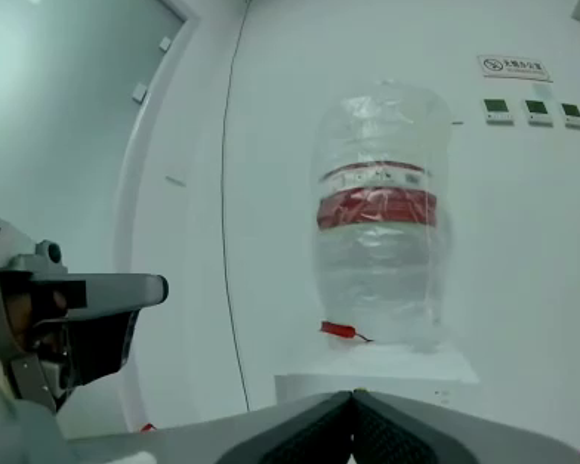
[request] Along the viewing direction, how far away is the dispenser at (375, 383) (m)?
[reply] Approximately 0.229 meters.
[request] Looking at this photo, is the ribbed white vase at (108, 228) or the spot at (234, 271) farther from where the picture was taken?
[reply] Not in view.
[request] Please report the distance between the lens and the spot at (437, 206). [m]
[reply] Approximately 0.330 meters.
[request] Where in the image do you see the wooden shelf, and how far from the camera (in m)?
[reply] Not found.
